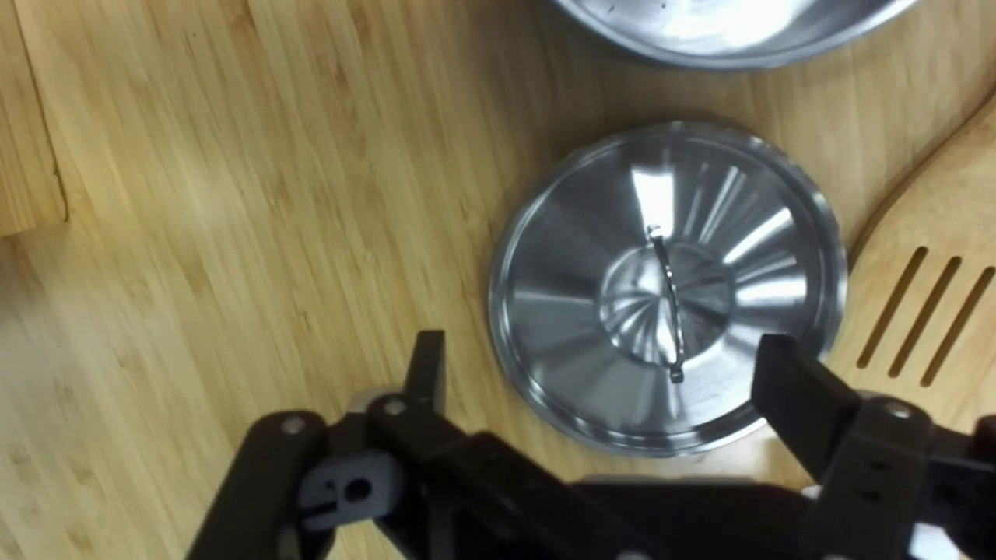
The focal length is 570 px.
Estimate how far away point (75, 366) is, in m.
0.23
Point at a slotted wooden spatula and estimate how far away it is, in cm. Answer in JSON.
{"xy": [914, 351], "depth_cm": 19.8}
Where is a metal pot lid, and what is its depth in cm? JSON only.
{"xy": [679, 218], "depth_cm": 19.3}
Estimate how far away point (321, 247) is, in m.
0.21
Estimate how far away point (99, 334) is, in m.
0.22
